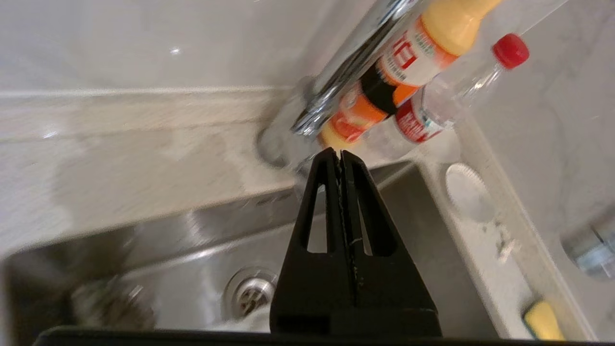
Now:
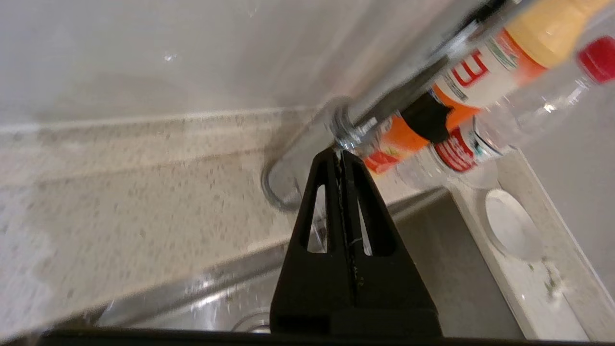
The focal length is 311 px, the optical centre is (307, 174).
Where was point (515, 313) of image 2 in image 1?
[467, 265]
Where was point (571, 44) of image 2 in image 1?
[472, 38]
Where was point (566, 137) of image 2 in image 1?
[517, 119]
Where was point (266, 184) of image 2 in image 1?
[257, 148]
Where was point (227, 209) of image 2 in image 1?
[227, 164]
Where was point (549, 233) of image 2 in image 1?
[502, 201]
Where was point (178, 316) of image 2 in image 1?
[181, 264]
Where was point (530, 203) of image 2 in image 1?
[487, 177]
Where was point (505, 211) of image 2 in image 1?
[464, 182]
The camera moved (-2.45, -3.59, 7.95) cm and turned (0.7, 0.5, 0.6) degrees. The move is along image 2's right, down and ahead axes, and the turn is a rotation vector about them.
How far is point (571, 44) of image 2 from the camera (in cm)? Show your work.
In image 1: (472, 38)
Lens distortion: small
Without the rotation = (472, 38) rotated by (-0.7, -0.5, -0.6) degrees = (466, 41)
Disparity in x = 466 - 571 = -105 px
Pixels from centre = 466 - 307 = 159 px
Depth = (focal length * move right - pixels from centre * move ahead) / disparity = (311 * (-2.45) - 159 * 7.95) / (-105) = (-761.95 - 1264.05) / (-105) = -2026 / (-105) = 19.3 cm
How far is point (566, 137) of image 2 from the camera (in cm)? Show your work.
In image 1: (517, 119)
Lens distortion: small
Without the rotation = (517, 119) rotated by (-0.7, -0.5, -0.6) degrees = (512, 121)
Disparity in x = 512 - 566 = -54 px
Pixels from centre = 512 - 307 = 205 px
Depth = (focal length * move right - pixels from centre * move ahead) / disparity = (311 * (-2.45) - 205 * 7.95) / (-54) = (-761.95 - 1629.75) / (-54) = -2391.7 / (-54) = 44.3 cm
